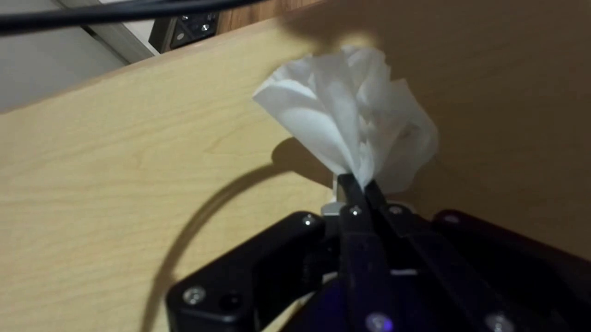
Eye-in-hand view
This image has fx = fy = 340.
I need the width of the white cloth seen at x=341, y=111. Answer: 5.3 centimeters
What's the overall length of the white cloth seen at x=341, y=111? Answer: 7.7 centimeters
